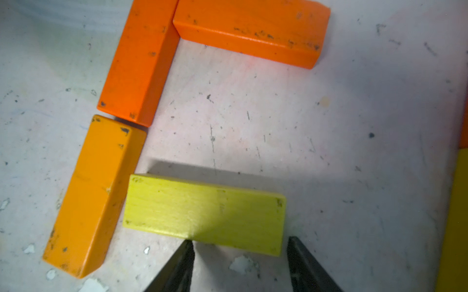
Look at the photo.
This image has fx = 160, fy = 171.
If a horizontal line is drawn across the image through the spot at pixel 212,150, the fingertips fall below it.
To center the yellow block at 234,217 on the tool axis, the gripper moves 0.1 cm to the left and 2.0 cm up.
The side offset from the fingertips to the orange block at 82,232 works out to 9.2 cm to the left.
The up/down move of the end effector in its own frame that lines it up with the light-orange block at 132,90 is 7.4 cm up.
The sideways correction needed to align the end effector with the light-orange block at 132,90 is 6.4 cm to the left.
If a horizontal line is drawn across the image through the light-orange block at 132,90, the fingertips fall below it.
